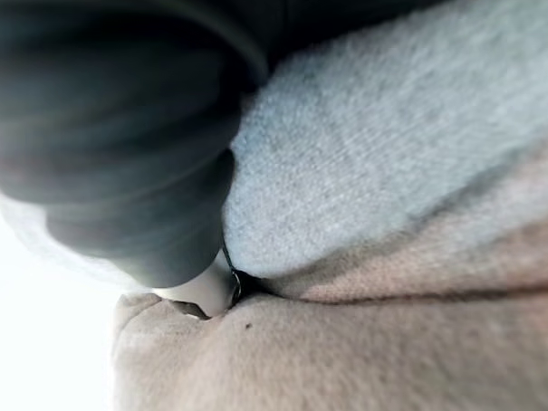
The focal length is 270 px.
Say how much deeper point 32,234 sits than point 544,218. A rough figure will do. 3 cm more distance.
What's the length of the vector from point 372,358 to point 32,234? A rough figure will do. I get 9 cm.
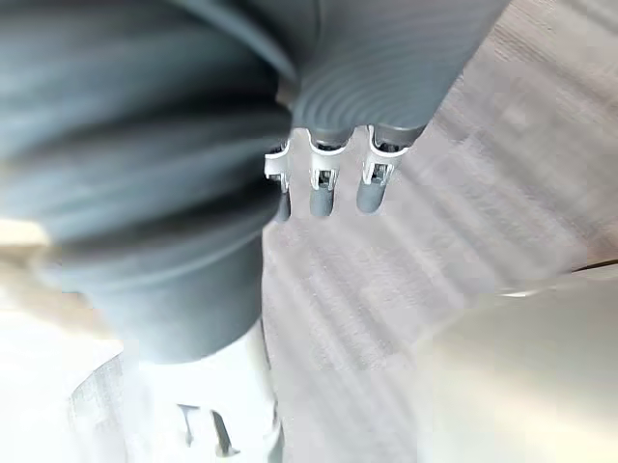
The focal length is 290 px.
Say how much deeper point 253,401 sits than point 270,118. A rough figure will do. 7 cm more distance.
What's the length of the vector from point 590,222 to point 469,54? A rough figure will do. I get 59 cm.
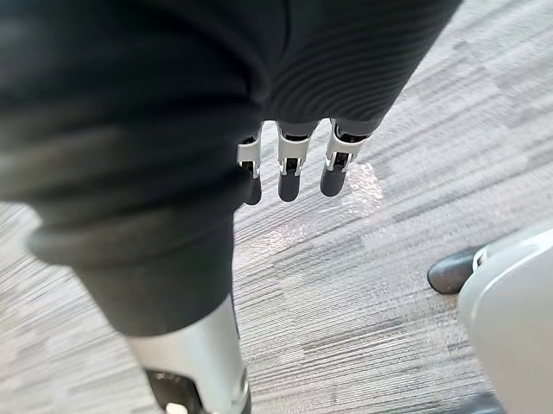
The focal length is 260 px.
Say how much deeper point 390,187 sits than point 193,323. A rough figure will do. 44 cm more distance.
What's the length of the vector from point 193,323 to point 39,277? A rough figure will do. I get 122 cm.
